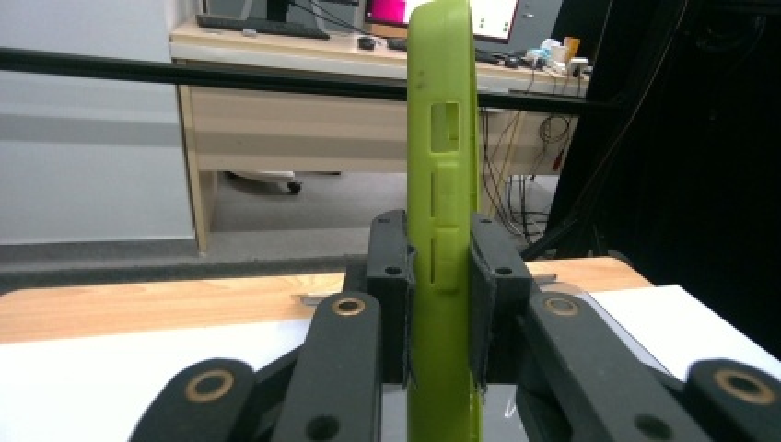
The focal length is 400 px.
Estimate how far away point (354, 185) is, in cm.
218.3
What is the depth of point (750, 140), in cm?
112.8
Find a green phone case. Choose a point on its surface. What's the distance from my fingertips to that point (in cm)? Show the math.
Where the fingertips would meet: at (428, 243), depth ≈ 11.2 cm
Green phone case: at (444, 221), depth ≈ 9.1 cm
Forward = object depth - fingertip depth = 9.1 - 11.2 = -2.1 cm
Right of the fingertips ≈ 0.2 cm
Down from the fingertips ≈ -0.6 cm
Distance = √(forward² + right² + down²) = √((-2.1)² + 0.2² + (-0.6)²) = 2.2 cm
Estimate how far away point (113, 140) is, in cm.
119.6
